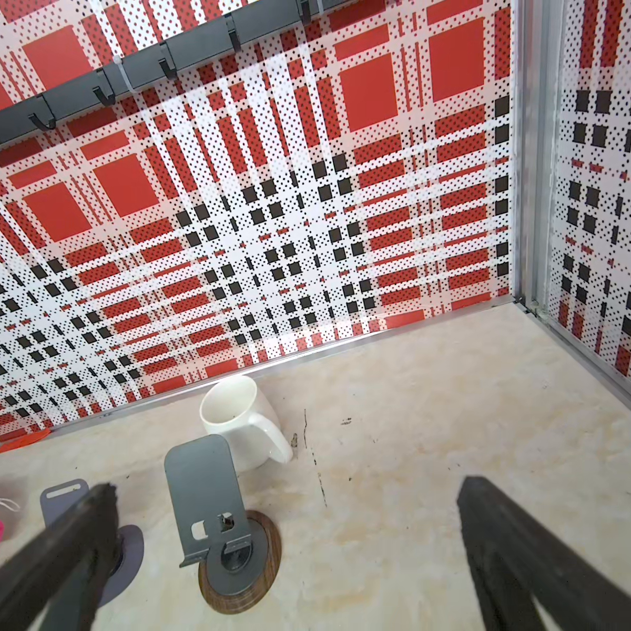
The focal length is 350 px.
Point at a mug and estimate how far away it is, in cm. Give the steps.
Location: (227, 406)
Edges: (216, 384), (265, 460)
Span in pixels = √((265 - 216)² + (460 - 384)²) = 90 px
True span ≈ 11.6 cm
Distance = focal length × true span / span in pixels = 350 × 11.6 / 90 = 45.1 cm
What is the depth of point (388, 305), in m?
0.633
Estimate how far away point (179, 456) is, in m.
0.352
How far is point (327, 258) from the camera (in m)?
0.594
